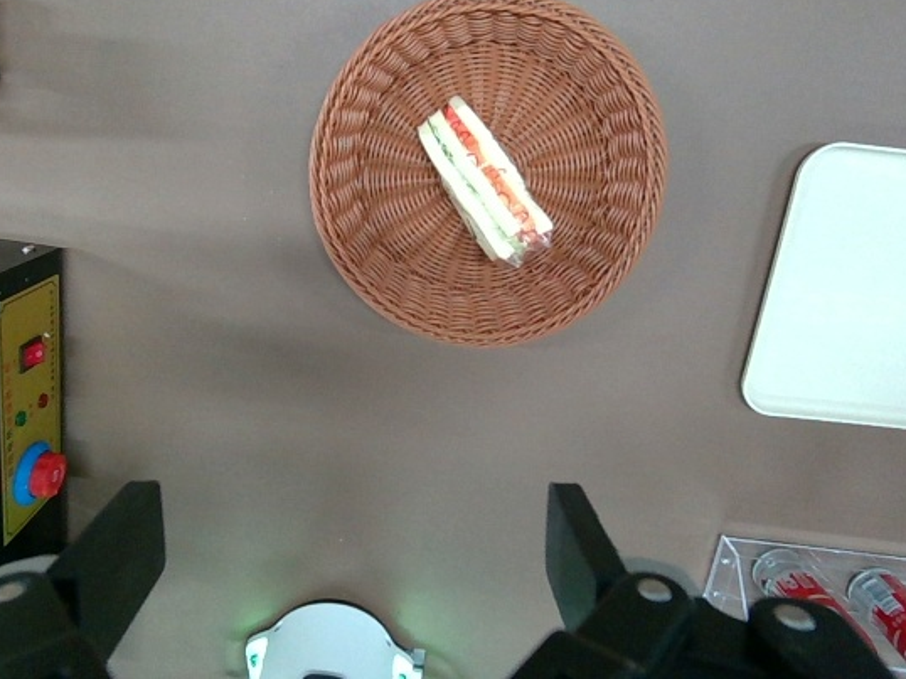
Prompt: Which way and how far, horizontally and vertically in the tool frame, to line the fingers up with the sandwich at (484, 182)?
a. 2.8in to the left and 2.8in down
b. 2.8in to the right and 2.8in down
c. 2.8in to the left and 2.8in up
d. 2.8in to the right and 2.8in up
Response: d.

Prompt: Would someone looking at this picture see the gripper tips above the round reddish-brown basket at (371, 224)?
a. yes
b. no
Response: b.

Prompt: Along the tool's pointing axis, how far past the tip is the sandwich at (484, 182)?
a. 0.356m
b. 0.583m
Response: a.

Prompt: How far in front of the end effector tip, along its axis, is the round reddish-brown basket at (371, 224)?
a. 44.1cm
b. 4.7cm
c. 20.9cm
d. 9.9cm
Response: a.

